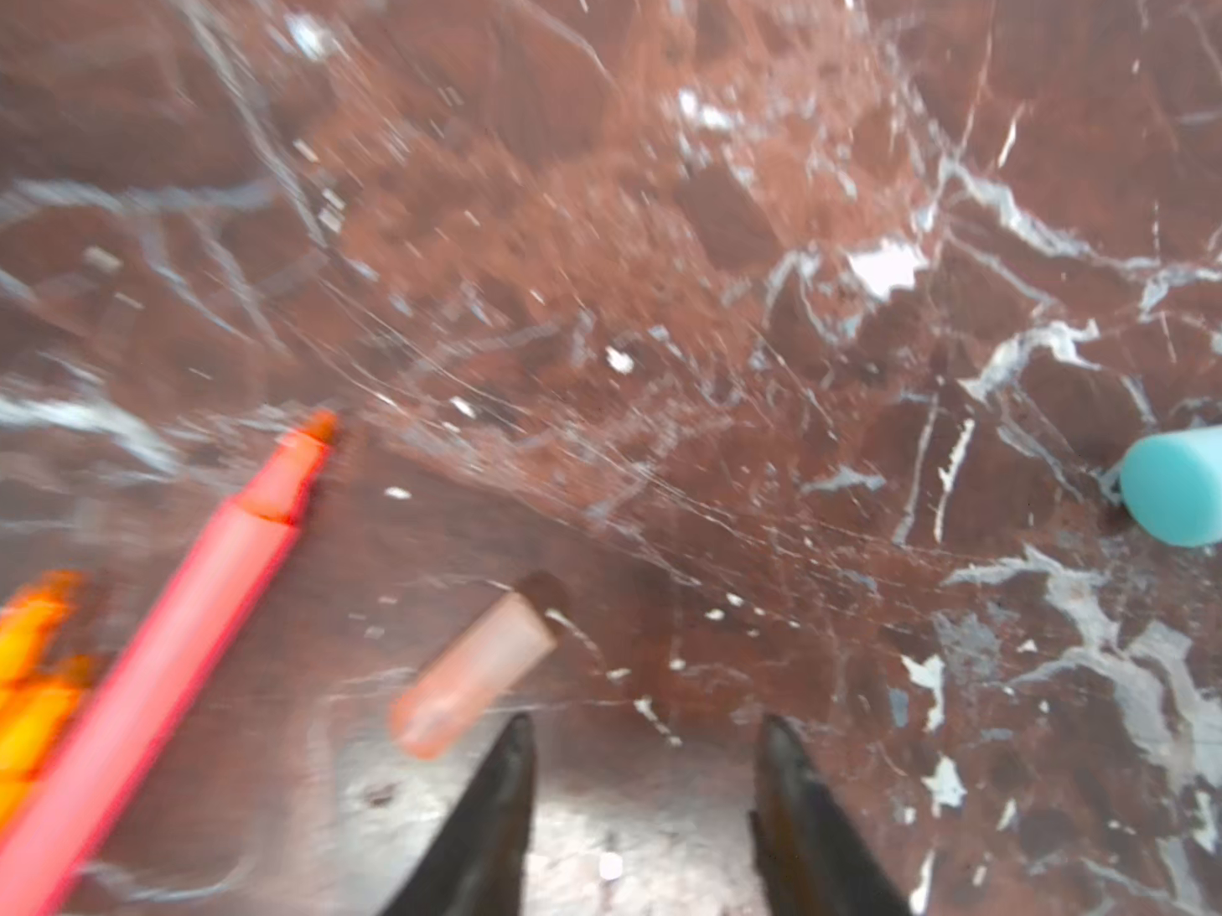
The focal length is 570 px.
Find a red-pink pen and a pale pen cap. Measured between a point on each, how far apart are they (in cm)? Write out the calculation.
Red-pink pen: at (187, 649), depth ≈ 12.5 cm
Pale pen cap: at (472, 687), depth ≈ 13.3 cm
Gap in the image plane ≈ 6.2 cm
Depth gap = 13.3 - 12.5 = 0.8 cm
Total distance = sqrt(gap in the image plane^2 + depth gap^2) = sqrt(6.2^2 + 0.8^2) = 6.3 cm
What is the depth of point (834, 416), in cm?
15.1
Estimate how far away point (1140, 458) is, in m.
0.141
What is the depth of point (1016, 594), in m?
0.146
